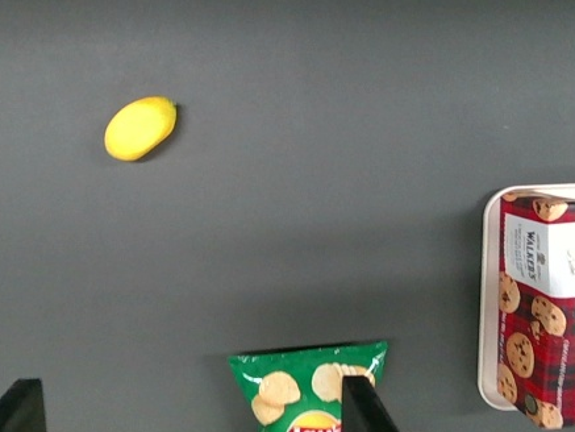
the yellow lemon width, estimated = 5.0 centimeters.
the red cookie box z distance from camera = 49.7 centimeters.
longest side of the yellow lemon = 8.6 centimeters.
